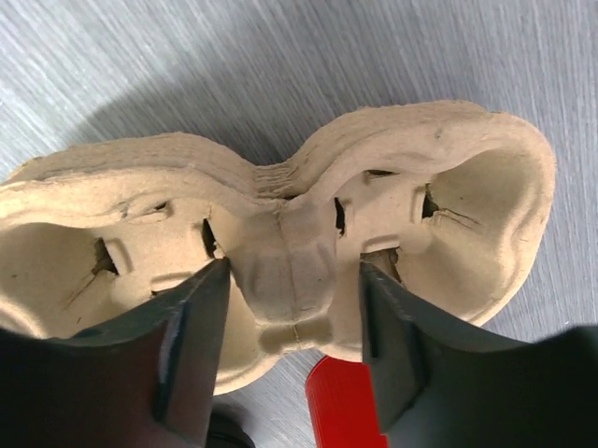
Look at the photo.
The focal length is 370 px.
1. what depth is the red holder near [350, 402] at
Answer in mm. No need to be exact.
Roughly 244 mm
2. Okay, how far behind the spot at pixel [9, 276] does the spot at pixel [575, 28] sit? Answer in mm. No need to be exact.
Roughly 61 mm
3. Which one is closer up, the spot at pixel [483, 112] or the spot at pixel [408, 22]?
The spot at pixel [483, 112]
